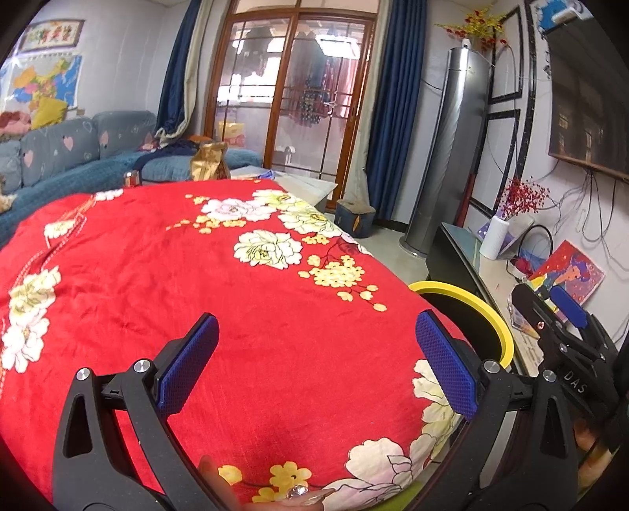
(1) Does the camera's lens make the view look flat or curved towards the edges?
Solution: It looks curved, as with a wide-angle fisheye lens.
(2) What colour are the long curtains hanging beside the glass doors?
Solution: dark blue
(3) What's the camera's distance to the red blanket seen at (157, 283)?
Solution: Roughly 25.9 cm.
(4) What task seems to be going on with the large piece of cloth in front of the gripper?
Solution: handling or spreading out the cloth
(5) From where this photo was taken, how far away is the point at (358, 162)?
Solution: Roughly 195.2 cm.
